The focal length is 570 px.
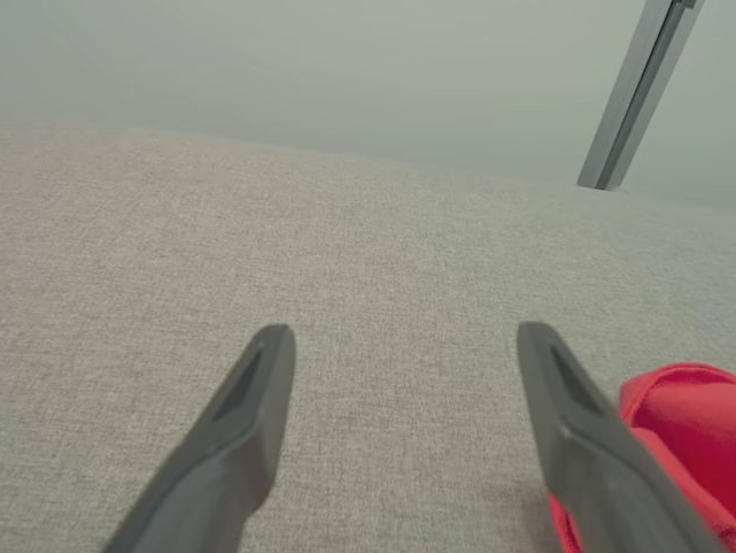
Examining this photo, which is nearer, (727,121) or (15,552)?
(15,552)

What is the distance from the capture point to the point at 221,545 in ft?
0.238

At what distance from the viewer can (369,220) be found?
1.056 ft

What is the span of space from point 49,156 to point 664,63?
63.1 centimetres

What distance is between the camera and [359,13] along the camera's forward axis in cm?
60.0

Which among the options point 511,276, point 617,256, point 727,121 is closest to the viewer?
point 511,276

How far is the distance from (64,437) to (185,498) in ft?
0.464

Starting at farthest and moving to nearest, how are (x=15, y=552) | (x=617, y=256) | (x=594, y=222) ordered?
1. (x=594, y=222)
2. (x=617, y=256)
3. (x=15, y=552)

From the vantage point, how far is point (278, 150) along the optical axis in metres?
0.413

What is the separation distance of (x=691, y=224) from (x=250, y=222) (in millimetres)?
300

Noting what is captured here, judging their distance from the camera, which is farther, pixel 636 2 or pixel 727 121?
pixel 727 121

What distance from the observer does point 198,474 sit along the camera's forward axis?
2.95 inches

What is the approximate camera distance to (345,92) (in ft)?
2.137

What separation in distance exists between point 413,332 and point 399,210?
11.3cm

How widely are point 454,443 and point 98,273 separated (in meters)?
0.169

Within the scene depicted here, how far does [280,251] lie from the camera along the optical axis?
11.19 inches

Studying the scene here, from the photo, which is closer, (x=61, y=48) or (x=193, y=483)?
(x=193, y=483)

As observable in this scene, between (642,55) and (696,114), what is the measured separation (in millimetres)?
116

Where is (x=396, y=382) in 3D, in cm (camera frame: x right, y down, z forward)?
(1.1, 4.1, 21.9)

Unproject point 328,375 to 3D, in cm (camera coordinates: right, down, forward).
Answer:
(-1.4, 3.8, 21.9)

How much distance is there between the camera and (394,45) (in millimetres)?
618

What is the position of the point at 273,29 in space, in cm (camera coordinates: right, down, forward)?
(-10.0, -26.3, 61.1)

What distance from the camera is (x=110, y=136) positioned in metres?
0.396
